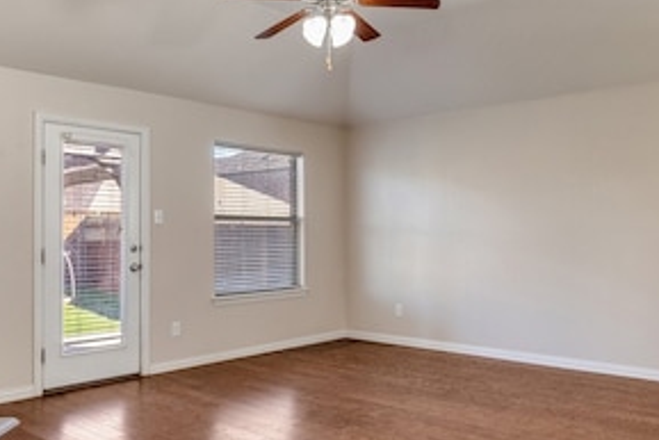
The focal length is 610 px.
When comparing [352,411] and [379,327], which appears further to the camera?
[379,327]

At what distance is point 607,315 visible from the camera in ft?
16.7

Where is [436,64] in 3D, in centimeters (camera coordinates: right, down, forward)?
(98, -140, 558)

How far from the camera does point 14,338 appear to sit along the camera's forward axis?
14.3 feet

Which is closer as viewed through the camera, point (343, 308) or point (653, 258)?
point (653, 258)

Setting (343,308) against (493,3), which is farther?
(343,308)

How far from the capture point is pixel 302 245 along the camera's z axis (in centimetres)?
657

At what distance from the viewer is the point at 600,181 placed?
5169mm

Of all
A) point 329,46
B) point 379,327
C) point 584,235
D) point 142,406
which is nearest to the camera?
point 329,46

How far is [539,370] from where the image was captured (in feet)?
17.2

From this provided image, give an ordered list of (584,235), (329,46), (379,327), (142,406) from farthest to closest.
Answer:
(379,327) > (584,235) > (142,406) > (329,46)

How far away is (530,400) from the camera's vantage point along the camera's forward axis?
169 inches

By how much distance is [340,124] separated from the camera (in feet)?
22.7

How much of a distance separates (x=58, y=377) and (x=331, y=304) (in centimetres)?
310

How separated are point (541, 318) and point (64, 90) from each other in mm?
4417

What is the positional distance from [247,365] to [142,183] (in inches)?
73.2

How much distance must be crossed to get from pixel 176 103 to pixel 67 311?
1973 mm

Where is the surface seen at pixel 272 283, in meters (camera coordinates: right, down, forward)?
(-0.59, 0.68, 6.35)

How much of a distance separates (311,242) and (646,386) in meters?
3.48

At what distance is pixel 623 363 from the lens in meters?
5.00

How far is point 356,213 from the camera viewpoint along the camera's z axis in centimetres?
693

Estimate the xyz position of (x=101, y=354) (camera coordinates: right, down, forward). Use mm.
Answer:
(-1799, 1076, 4807)

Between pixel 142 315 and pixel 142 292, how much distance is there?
0.19 meters
